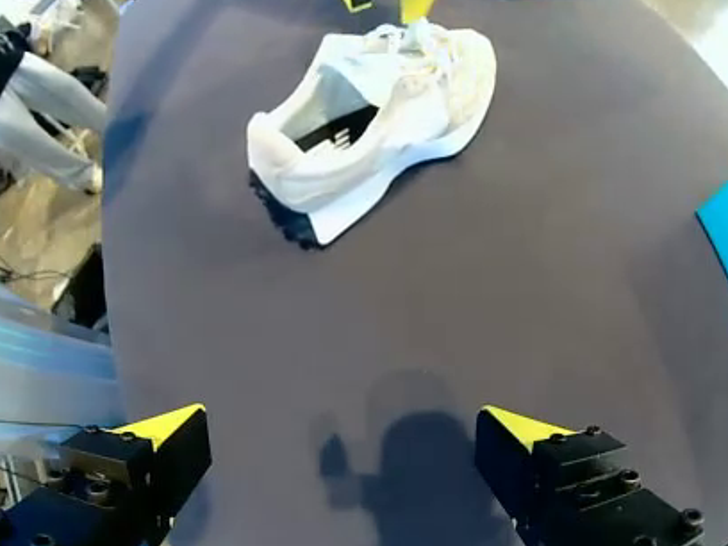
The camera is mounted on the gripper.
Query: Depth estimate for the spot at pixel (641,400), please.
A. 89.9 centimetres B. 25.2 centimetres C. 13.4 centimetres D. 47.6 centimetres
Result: B.
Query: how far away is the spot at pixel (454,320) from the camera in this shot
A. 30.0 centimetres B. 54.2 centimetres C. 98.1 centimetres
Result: A.
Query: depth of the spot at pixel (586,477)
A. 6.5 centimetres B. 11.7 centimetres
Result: A.
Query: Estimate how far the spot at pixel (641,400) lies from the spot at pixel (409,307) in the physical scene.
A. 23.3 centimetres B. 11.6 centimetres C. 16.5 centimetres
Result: A.
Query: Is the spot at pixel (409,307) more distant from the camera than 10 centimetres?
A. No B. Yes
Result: B.
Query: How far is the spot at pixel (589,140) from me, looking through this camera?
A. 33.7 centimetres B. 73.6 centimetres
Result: A.
